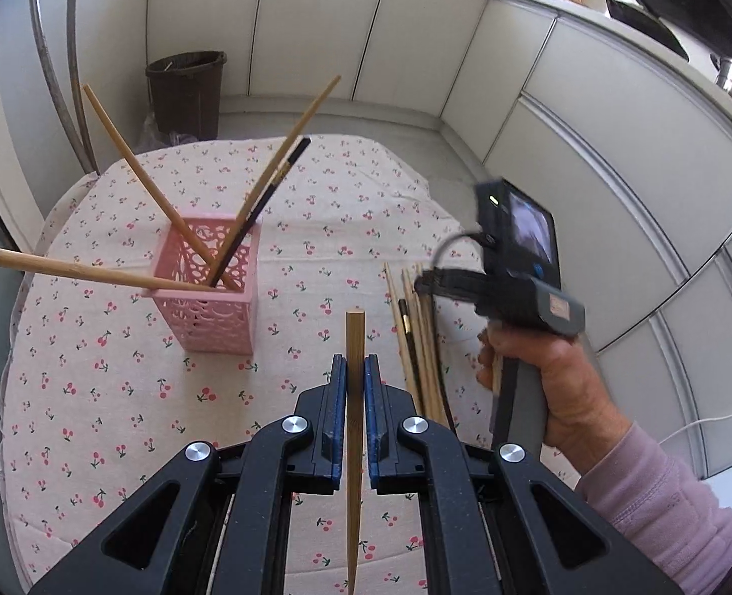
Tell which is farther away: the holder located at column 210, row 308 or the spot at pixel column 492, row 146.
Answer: spot at pixel column 492, row 146
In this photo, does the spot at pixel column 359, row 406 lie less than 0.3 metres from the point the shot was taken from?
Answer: yes
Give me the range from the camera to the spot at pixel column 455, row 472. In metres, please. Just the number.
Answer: 0.062
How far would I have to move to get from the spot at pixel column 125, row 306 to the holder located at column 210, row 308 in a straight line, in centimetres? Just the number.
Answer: 15.5
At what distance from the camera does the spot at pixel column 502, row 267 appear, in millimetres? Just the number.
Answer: 196
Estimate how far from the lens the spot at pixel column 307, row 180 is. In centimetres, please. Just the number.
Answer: 40.9
